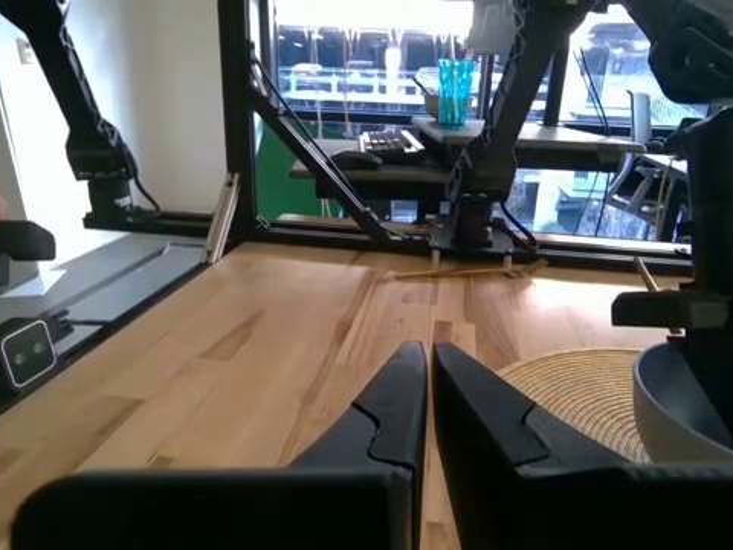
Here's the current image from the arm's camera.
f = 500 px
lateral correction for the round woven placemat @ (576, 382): Right.
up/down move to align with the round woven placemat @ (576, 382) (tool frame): Down by 18.5 centimetres.
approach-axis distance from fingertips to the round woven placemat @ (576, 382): 28.2 centimetres.
